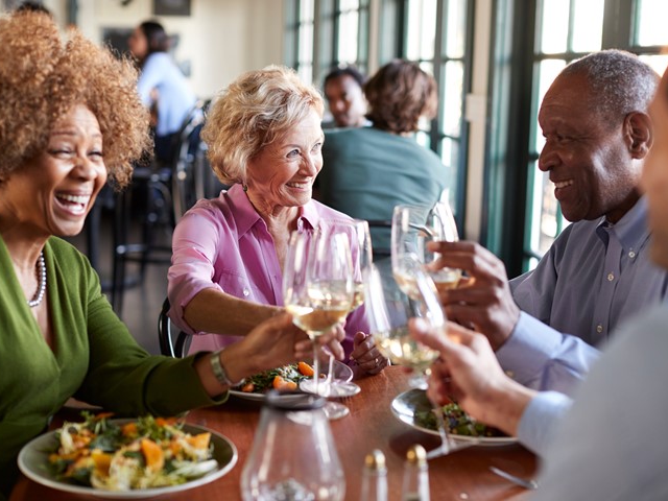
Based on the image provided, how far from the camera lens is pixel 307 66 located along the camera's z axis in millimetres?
9371

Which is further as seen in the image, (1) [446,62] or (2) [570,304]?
(1) [446,62]

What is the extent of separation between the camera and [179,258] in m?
2.19

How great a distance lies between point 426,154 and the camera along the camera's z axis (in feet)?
13.4

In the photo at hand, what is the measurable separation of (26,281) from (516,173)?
9.80 ft

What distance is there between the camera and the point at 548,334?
1.61 meters

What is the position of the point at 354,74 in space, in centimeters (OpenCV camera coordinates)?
(11, -99, 537)

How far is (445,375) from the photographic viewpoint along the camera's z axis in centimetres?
138

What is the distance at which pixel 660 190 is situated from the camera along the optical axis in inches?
34.7

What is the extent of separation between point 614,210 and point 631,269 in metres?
0.16

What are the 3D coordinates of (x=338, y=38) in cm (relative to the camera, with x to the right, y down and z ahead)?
(4, -178, 803)

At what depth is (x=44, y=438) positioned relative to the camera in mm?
1424

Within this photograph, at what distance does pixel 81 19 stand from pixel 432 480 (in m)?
9.90

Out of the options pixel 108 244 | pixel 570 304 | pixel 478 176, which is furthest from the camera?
pixel 108 244

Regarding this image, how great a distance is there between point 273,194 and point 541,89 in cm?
210

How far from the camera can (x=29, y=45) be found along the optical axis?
1606mm

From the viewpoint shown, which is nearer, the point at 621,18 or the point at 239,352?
the point at 239,352

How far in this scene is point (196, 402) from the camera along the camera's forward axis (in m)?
1.62

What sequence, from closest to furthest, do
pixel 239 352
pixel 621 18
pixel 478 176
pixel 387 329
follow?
pixel 387 329 → pixel 239 352 → pixel 621 18 → pixel 478 176

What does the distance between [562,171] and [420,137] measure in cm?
377

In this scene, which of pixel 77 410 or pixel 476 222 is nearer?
pixel 77 410

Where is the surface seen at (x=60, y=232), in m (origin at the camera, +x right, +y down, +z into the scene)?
(-0.46, -0.03, 1.61)

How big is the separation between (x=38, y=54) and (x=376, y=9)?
505 centimetres
